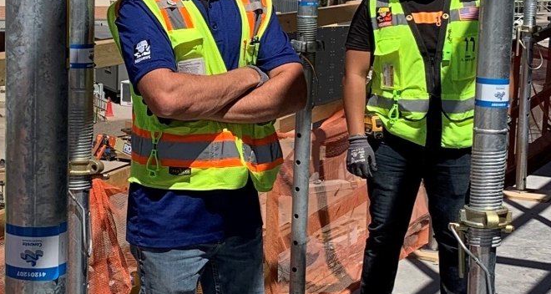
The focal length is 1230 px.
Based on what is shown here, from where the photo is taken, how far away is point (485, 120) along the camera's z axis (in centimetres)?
397

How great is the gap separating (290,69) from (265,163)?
0.32m

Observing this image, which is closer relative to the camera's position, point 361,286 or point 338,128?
point 361,286

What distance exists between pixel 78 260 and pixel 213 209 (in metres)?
0.52

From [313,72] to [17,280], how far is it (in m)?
3.37

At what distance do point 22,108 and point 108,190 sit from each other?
2.78 m

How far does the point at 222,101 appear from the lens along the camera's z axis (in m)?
3.83

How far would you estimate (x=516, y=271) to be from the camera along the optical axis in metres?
7.40

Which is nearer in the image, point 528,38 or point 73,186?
point 73,186

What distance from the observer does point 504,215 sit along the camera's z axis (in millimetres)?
4023

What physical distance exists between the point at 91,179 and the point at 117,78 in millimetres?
65839

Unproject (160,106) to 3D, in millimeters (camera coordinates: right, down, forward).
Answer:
(-354, -125, 3768)

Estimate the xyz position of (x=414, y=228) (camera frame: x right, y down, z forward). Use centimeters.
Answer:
(87, 51, 785)

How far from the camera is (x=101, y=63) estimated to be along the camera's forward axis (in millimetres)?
5111

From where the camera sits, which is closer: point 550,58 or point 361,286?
point 361,286

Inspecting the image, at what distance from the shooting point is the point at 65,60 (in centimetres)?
221

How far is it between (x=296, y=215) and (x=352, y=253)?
58.2 inches

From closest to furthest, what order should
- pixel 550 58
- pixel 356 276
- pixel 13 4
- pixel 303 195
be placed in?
pixel 13 4 → pixel 303 195 → pixel 356 276 → pixel 550 58

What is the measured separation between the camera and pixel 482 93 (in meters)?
3.93

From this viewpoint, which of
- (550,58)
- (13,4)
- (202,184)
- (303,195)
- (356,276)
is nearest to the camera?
(13,4)

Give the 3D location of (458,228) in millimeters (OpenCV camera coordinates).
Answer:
(591, 263, 4032)

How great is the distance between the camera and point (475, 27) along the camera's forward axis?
5531 mm

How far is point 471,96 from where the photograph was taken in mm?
5546
